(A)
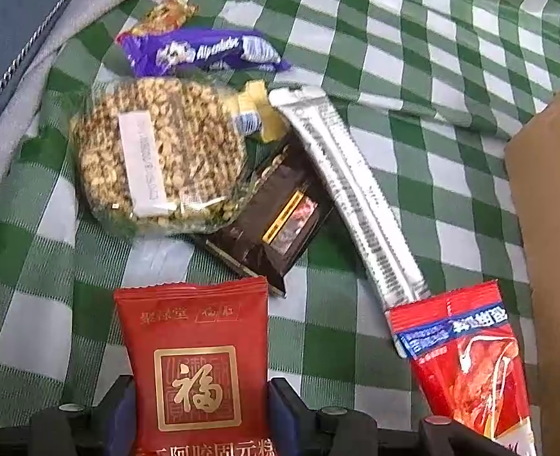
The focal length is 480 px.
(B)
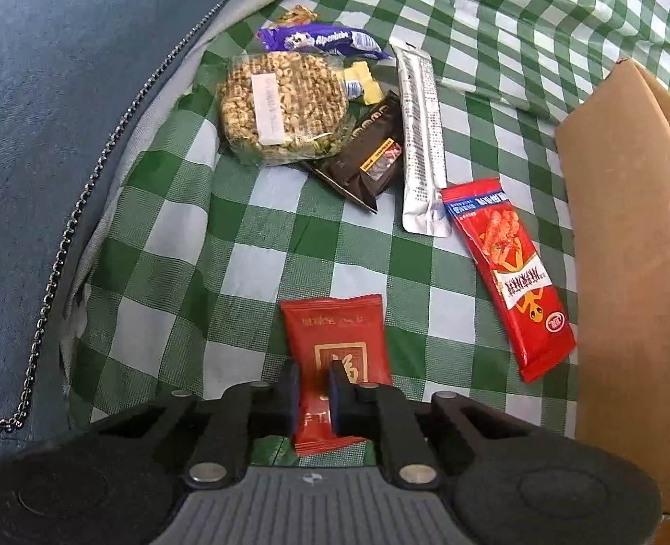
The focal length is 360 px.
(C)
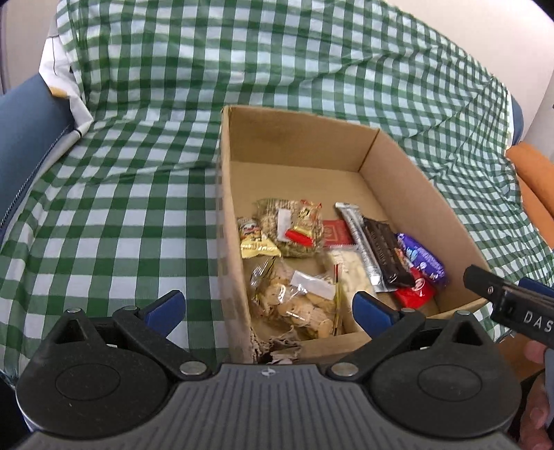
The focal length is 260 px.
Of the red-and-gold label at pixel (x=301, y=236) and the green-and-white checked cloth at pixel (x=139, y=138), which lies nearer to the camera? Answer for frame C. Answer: Between the red-and-gold label at pixel (x=301, y=236) and the green-and-white checked cloth at pixel (x=139, y=138), the one closer to the camera is the red-and-gold label.
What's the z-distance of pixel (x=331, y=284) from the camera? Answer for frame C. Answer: From the lens, pixel (x=331, y=284) is about 0.256 meters away.
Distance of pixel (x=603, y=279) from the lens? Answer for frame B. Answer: In camera coordinates, pixel (x=603, y=279) has a depth of 0.212 meters.
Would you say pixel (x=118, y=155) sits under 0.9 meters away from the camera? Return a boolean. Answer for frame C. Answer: True
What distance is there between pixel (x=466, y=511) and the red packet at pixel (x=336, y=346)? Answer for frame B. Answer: The segment joining pixel (x=466, y=511) and the red packet at pixel (x=336, y=346) has a length of 0.103 meters.
